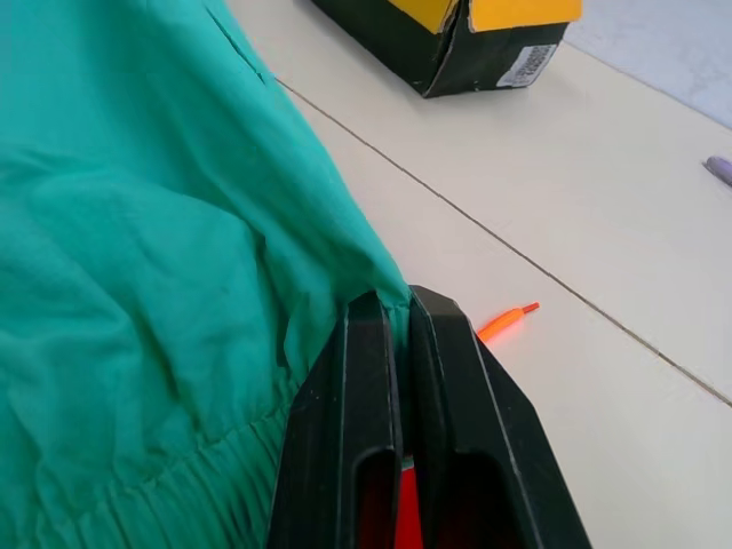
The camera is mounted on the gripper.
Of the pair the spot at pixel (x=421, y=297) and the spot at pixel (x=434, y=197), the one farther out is the spot at pixel (x=434, y=197).
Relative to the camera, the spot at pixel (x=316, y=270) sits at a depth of 0.095 m.
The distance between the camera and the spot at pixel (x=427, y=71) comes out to 0.341 m.
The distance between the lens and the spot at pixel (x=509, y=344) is 0.202 m.
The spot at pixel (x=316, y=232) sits 0.094 m from the camera.
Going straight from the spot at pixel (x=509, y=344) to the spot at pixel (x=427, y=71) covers 0.232 m.
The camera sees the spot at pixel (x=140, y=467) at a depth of 0.082 m.
